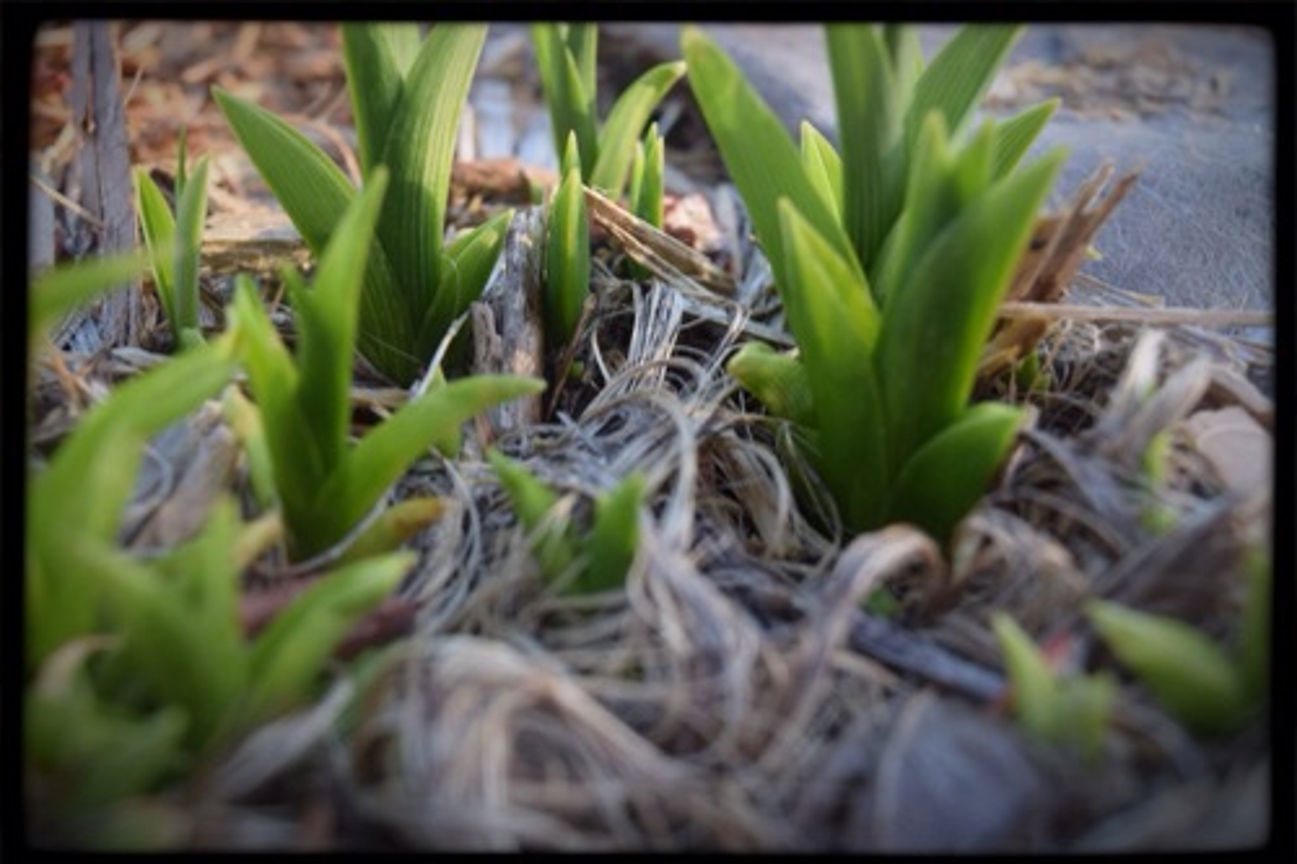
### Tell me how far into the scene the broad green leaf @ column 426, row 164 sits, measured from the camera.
The broad green leaf @ column 426, row 164 sits about 52.7 cm away.

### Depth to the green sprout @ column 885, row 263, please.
Approximately 49.4 cm.

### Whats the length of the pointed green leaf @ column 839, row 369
I make the pointed green leaf @ column 839, row 369 about 7.5 cm.

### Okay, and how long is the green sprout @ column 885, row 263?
It measures roughly 11.2 cm.

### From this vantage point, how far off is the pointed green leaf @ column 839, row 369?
It's about 46.6 cm away.

